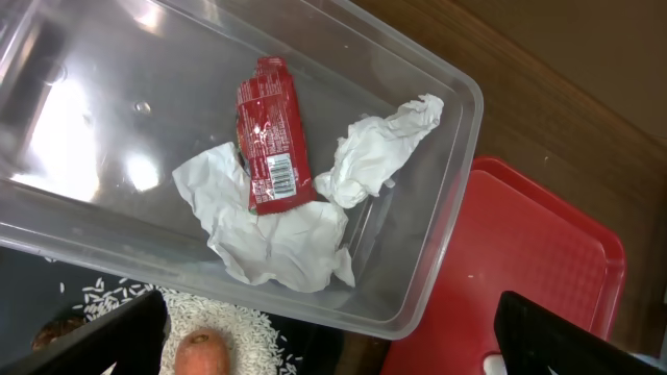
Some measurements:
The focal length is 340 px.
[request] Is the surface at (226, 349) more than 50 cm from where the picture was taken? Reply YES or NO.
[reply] NO.
